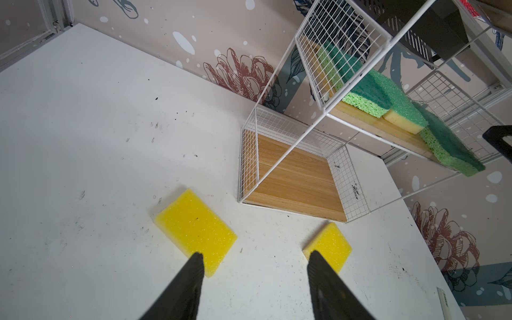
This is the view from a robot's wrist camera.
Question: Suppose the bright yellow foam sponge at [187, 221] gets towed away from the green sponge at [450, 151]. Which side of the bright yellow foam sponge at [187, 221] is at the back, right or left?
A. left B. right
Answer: B. right

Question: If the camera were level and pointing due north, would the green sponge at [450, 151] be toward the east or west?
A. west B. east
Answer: B. east

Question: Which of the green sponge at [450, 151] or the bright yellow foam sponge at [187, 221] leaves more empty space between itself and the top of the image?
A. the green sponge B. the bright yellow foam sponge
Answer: B. the bright yellow foam sponge

